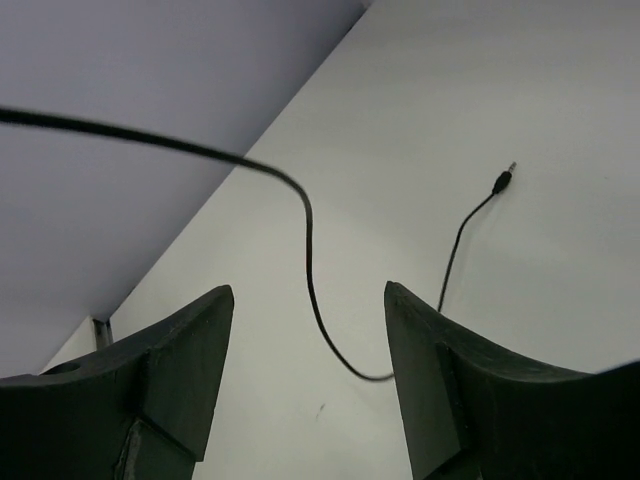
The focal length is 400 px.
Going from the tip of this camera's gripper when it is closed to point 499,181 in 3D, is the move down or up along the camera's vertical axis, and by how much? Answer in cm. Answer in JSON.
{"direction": "up", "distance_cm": 6.6}

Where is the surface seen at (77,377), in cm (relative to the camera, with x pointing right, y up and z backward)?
(-4.1, -2.2, -6.5)

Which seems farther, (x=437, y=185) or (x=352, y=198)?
(x=352, y=198)

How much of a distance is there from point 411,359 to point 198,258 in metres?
0.48

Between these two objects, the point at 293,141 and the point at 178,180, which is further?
the point at 178,180

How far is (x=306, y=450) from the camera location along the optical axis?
27.9cm

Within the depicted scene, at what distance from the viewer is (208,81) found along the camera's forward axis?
64.5 cm

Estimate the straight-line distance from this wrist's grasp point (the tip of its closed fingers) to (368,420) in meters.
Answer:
0.15

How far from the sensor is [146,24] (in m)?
0.58

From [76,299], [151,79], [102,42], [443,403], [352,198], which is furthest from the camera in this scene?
[76,299]

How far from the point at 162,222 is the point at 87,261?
0.13m

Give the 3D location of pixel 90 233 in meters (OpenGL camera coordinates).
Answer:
(-0.373, 0.015, -0.632)

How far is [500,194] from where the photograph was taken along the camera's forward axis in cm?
29.5

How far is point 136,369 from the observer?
7.5 centimetres

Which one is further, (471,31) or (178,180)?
(178,180)

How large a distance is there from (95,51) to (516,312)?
0.63 meters

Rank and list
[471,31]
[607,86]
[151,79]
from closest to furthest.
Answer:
[607,86], [471,31], [151,79]

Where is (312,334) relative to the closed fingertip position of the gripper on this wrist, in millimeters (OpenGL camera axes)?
(-3, -59, -188)

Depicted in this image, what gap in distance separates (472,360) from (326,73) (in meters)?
0.62

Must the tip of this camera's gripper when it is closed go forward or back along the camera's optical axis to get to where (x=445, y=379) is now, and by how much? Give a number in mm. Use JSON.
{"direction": "back", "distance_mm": 71}

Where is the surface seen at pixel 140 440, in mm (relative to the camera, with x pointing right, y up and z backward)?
(-35, -38, -75)

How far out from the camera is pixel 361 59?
22.47 inches

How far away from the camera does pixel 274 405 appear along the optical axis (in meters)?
0.32

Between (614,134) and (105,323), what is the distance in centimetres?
70.2

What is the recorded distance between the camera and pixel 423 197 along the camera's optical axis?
34.3 centimetres

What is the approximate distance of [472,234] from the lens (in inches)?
11.48

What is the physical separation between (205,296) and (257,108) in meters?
0.63
